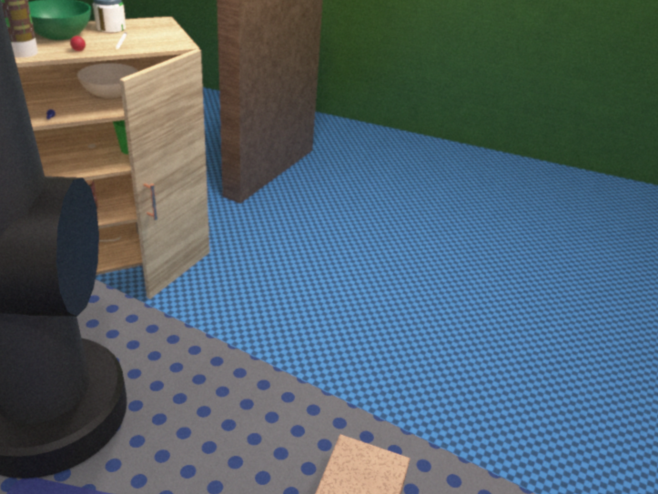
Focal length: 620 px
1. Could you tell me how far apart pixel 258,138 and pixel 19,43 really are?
About 0.97 m
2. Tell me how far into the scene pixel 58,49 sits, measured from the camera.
About 1.70 m
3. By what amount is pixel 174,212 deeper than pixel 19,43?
About 0.33 m
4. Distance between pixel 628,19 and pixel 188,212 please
About 1.95 m
